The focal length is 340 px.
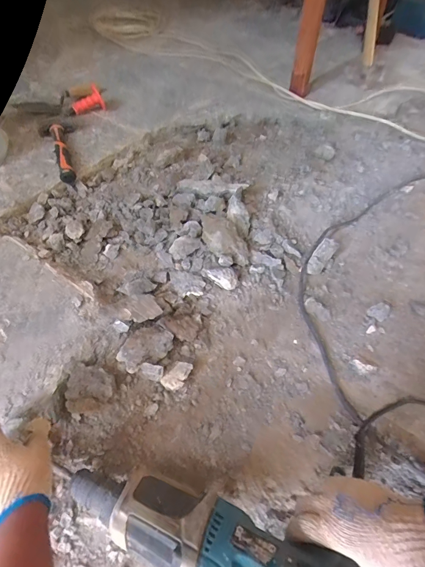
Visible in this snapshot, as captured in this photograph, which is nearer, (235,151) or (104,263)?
(104,263)

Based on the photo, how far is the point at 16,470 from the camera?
0.381 metres

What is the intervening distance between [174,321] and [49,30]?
5.410 ft

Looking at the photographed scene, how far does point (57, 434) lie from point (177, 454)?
18.6cm

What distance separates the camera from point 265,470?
0.519 m

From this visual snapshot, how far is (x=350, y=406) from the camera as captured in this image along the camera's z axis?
1.925ft

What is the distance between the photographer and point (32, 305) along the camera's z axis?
65.0cm

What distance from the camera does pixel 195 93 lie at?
1260 millimetres

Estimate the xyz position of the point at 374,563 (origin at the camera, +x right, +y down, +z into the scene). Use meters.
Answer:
(0.168, 0.290, 0.357)

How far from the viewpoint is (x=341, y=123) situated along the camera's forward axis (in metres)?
1.221

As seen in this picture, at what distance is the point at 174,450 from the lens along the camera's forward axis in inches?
20.72

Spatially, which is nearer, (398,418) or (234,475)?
(234,475)

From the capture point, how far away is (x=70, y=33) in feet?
5.055

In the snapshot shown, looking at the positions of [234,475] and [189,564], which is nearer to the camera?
[189,564]

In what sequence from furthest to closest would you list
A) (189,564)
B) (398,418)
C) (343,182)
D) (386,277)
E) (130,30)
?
(130,30), (343,182), (386,277), (398,418), (189,564)

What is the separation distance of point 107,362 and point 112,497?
22.8cm

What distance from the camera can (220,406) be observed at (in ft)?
1.880

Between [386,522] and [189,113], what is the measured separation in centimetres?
113.9

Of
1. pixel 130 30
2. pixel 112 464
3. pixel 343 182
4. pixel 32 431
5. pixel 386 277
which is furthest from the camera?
pixel 130 30

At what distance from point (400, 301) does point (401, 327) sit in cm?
7.0

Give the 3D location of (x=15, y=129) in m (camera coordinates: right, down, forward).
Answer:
(-0.583, -0.455, 1.019)

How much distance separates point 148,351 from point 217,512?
26.7cm

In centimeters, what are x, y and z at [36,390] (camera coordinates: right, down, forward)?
(-27.8, 17.0, 54.5)
